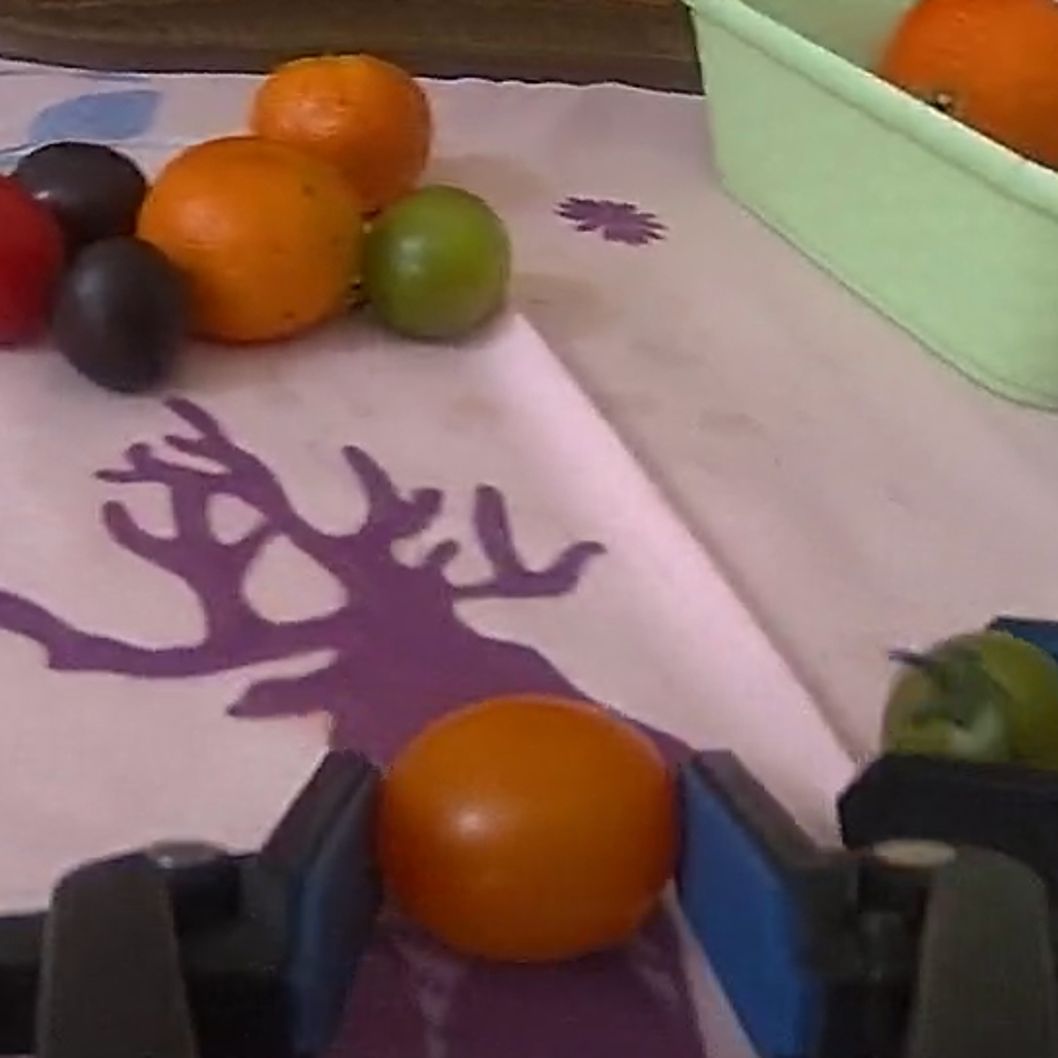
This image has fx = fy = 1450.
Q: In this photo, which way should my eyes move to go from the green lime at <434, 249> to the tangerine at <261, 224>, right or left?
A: left
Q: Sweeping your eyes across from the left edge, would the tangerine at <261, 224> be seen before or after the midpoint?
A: before
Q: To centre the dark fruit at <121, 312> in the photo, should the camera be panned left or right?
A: left
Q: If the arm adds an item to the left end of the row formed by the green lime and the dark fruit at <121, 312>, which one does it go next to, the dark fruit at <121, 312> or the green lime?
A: the dark fruit
